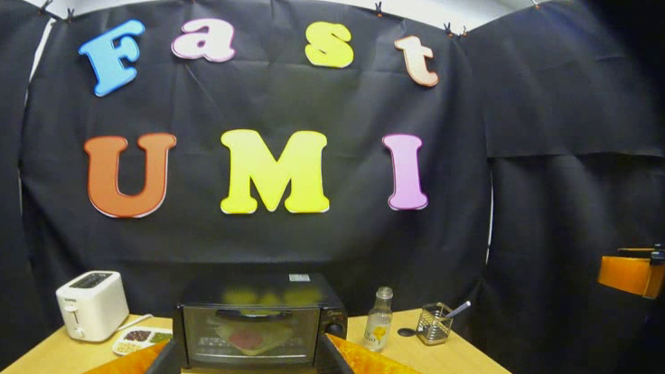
[request] Where in the image can you see the electric oven?
[reply] (260, 322)
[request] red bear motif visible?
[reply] Nope
[request] Between the point at (326, 27) and the point at (155, 133), which is at greater depth?
[reply] The point at (326, 27)
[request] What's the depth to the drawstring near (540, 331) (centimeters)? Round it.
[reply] I don't see the drawstring anywhere in the frame.
